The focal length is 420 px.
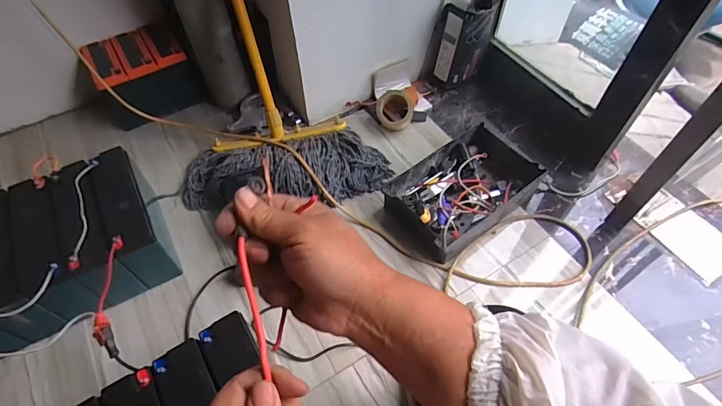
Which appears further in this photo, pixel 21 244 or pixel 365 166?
pixel 365 166

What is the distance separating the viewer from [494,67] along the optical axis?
47.78 inches

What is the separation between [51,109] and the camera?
126.0cm

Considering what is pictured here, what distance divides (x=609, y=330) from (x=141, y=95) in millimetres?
1255

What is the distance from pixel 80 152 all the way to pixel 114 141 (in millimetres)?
92

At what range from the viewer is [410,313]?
26.1cm

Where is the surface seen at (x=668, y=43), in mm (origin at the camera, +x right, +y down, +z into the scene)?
(574, -297, 780)

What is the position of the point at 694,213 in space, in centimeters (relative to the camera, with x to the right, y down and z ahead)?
(80.1, 2.4, 100.1)

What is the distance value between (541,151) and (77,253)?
1.140 meters

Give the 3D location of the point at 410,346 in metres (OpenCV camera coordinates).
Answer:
(0.031, 0.090, 0.261)

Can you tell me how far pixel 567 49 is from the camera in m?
1.520

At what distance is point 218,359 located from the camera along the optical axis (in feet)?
2.207

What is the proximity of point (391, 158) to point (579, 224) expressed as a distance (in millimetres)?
480

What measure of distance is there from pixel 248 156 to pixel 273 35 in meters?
0.331

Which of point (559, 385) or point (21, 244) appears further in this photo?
point (21, 244)

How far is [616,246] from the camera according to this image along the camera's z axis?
0.953 metres

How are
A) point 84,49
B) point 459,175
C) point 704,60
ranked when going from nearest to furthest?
point 459,175
point 84,49
point 704,60

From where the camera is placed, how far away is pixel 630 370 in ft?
0.808

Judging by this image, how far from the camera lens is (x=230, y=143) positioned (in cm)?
107.1

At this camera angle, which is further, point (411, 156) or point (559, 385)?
point (411, 156)

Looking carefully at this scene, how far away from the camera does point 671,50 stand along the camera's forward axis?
0.778 m

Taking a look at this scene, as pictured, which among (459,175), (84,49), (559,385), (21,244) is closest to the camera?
(559,385)

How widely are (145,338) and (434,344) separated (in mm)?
783
